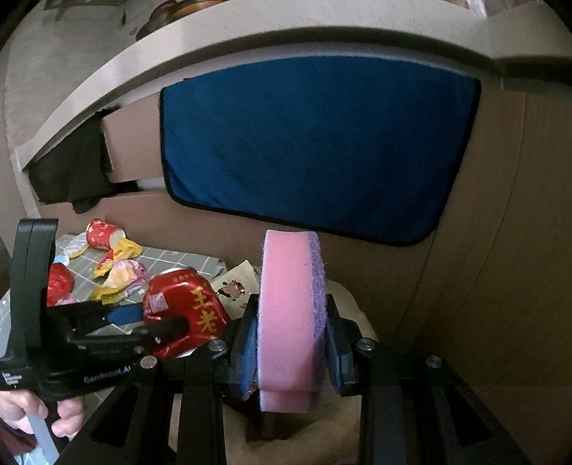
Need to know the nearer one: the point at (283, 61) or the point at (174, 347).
The point at (174, 347).
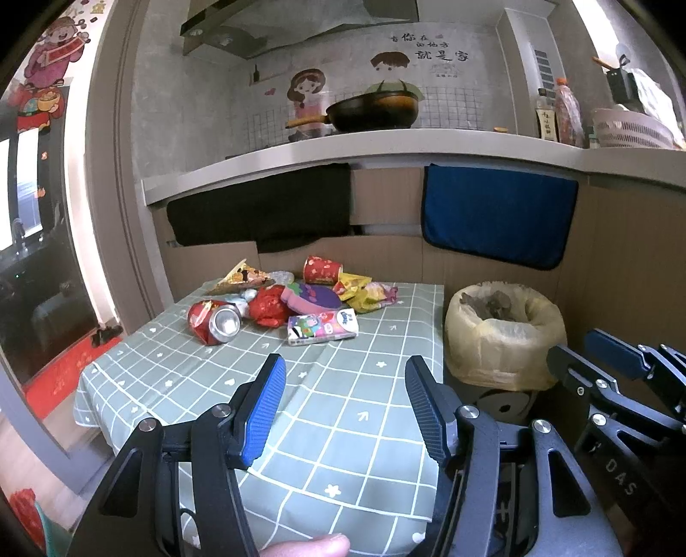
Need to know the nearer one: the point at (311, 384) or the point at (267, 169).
The point at (311, 384).
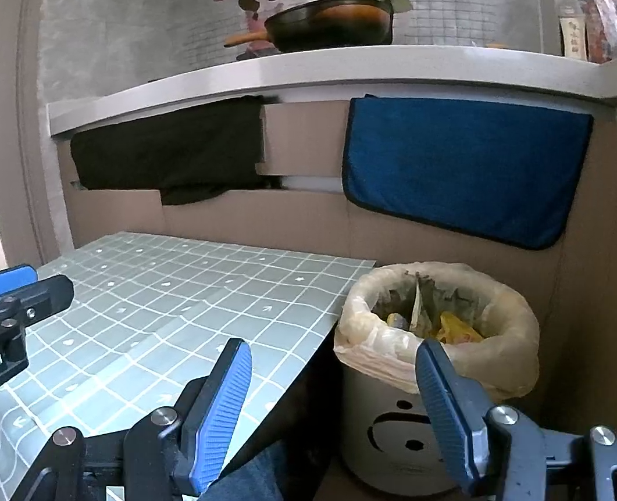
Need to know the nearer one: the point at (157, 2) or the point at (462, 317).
The point at (462, 317).
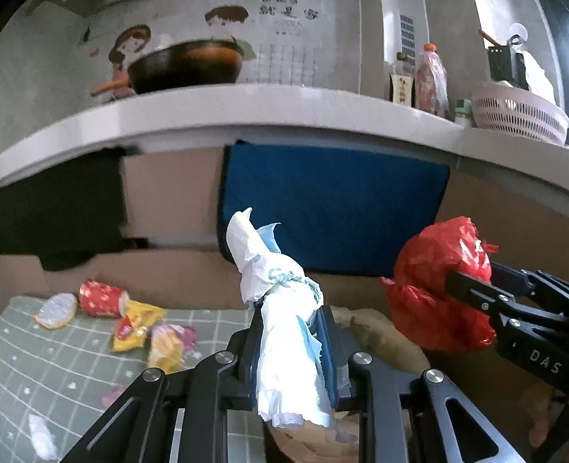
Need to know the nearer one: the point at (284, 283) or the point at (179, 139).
The point at (284, 283).
